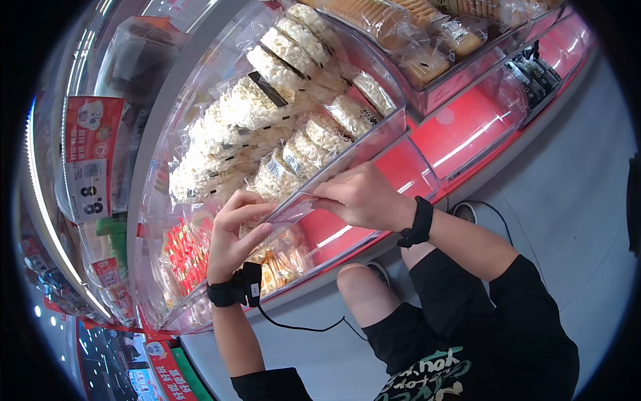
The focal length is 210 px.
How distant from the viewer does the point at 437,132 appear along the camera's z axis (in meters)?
0.423

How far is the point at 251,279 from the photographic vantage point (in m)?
0.273

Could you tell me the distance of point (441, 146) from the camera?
482 mm

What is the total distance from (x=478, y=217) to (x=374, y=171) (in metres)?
0.592

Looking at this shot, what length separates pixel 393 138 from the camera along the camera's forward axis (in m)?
0.260

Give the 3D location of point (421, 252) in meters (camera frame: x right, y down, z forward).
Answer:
(0.170, 0.089, 0.350)

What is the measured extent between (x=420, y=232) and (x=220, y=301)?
0.278 metres

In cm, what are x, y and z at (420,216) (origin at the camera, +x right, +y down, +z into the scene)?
(10.9, 1.4, 23.0)

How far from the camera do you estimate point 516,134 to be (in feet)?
0.935

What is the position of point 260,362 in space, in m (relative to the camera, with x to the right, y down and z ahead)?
(-0.118, 0.266, 0.256)

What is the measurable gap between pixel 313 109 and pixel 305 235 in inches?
14.40

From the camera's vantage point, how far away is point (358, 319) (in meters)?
0.417

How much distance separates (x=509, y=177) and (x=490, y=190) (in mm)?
99

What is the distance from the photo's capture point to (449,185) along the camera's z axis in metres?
0.372

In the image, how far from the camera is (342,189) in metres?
0.217

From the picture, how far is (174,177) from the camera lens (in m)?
0.258
